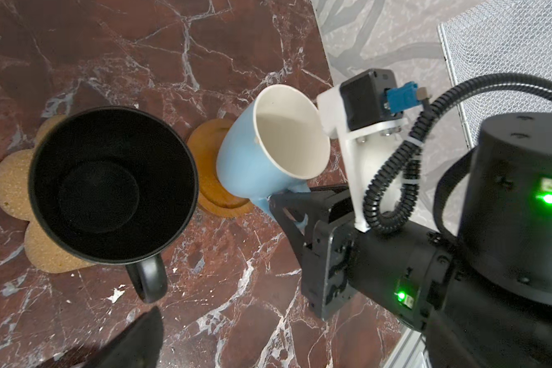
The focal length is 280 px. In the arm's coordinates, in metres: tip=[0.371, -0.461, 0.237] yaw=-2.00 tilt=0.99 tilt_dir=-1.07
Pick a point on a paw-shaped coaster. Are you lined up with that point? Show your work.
Paw-shaped coaster: at (12, 183)
Going straight down, the gripper lands at: (158, 291)
Error right in the image ~ -0.086 m
Error up in the image ~ 0.071 m
Image right, in the arm's axes = (cos(yaw), sin(yaw)) = (cos(-2.00), sin(-2.00)) = (-0.416, -0.909)
Image up, in the arm's axes = (-sin(yaw), cos(yaw)) = (0.909, -0.416)
Move = error right * image right + error up * image up = -0.086 * (-0.416, -0.909) + 0.071 * (0.909, -0.416) = (0.100, 0.049) m
New position = tip + move = (0.371, -0.461) + (0.100, 0.049) = (0.471, -0.412) m
Distance to move = sqrt(0.100**2 + 0.049**2) = 0.111 m
Lined up (within 0.02 m)? 0.111 >= 0.02, so no
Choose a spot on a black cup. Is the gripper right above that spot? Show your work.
Black cup: at (113, 183)
Going straight down, the gripper lands at: (158, 291)
Error right in the image ~ -0.023 m
Error up in the image ~ 0.080 m
Image right, in the arm's axes = (cos(yaw), sin(yaw)) = (cos(-2.00), sin(-2.00)) = (-0.416, -0.909)
Image up, in the arm's axes = (-sin(yaw), cos(yaw)) = (0.909, -0.416)
Move = error right * image right + error up * image up = -0.023 * (-0.416, -0.909) + 0.080 * (0.909, -0.416) = (0.082, -0.012) m
New position = tip + move = (0.371, -0.461) + (0.082, -0.012) = (0.453, -0.473) m
Distance to move = sqrt(0.082**2 + (-0.012)**2) = 0.083 m
Lined up (within 0.02 m)? 0.083 >= 0.02, so no
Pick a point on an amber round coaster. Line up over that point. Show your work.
Amber round coaster: at (211, 175)
Going straight down, the gripper lands at: (158, 291)
Error right in the image ~ 0.069 m
Error up in the image ~ 0.102 m
Image right, in the arm's axes = (cos(yaw), sin(yaw)) = (cos(-2.00), sin(-2.00)) = (-0.416, -0.909)
Image up, in the arm's axes = (-sin(yaw), cos(yaw)) = (0.909, -0.416)
Move = error right * image right + error up * image up = 0.069 * (-0.416, -0.909) + 0.102 * (0.909, -0.416) = (0.064, -0.105) m
New position = tip + move = (0.371, -0.461) + (0.064, -0.105) = (0.435, -0.566) m
Distance to move = sqrt(0.064**2 + (-0.105)**2) = 0.123 m
Already lined up (within 0.02 m)? 0.123 >= 0.02, so no
